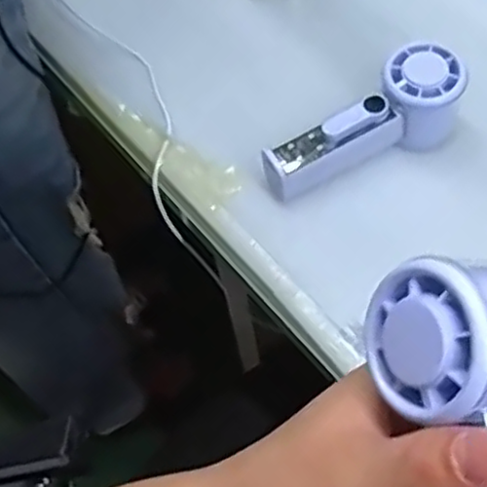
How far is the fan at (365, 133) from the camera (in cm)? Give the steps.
Edges: (277, 200), (462, 62)
Physical size ≈ 16.2 cm
Apparent size = √((462 − 277)² + (200 − 62)²) = 231 px
Focal length ≈ 700 px
Distance from the camera = focal length × physical size ÷ apparent size = 700 × 16.2 ÷ 231 = 49.1 cm
